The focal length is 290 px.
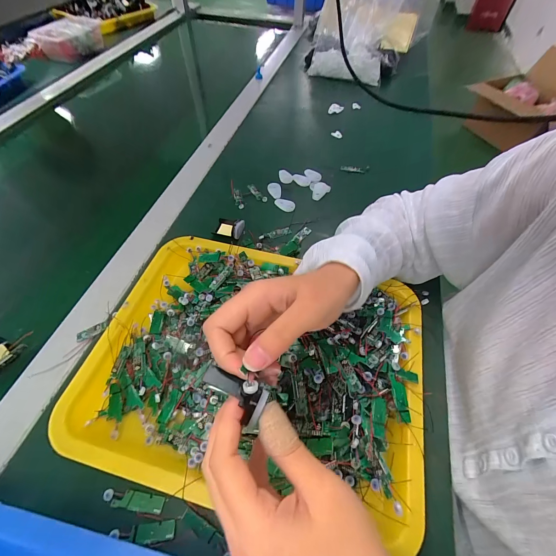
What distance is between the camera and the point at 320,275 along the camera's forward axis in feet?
0.72

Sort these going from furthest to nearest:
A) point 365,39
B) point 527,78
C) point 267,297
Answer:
1. point 527,78
2. point 365,39
3. point 267,297

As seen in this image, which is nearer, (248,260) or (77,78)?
(248,260)

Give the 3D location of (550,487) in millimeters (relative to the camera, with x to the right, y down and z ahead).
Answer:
(183, 141, 193)

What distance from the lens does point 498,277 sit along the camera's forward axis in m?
0.26

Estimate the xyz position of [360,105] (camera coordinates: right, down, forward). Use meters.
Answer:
(0.188, -0.395, 0.655)

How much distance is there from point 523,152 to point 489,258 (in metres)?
0.09

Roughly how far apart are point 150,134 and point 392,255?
1204 millimetres

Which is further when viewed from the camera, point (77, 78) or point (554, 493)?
point (77, 78)

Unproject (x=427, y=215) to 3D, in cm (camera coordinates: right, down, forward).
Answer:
(15.4, -6.5, 29.5)

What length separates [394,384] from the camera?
0.27 m

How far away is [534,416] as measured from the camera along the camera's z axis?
205 mm

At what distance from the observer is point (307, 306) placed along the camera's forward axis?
0.17 metres

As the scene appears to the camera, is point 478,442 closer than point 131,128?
Yes

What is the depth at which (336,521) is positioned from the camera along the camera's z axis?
141mm

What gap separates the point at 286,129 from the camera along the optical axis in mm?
637

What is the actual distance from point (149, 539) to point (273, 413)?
0.601ft

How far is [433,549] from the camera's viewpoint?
23.3cm

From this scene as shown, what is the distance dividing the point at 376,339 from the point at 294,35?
108.5 cm

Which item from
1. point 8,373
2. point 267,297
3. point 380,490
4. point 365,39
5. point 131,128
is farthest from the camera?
point 131,128

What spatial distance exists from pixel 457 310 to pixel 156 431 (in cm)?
33.9

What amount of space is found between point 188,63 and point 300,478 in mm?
1671

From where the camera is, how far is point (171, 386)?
295mm
